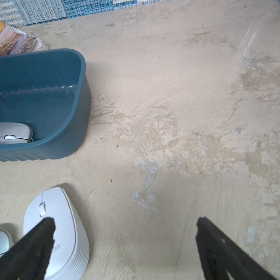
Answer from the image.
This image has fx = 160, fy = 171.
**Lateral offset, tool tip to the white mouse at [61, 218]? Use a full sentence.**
To line the gripper up with the white mouse at [61, 218], it needs to move 7.1 centimetres to the left.

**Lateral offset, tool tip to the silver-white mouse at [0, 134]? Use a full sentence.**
To line the gripper up with the silver-white mouse at [0, 134], it needs to move 19.0 centimetres to the left.

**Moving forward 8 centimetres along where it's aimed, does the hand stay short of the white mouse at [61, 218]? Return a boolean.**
false

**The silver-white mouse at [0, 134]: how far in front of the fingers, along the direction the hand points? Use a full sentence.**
The gripper's remaining advance to be level with the silver-white mouse at [0, 134] is 15.1 centimetres.

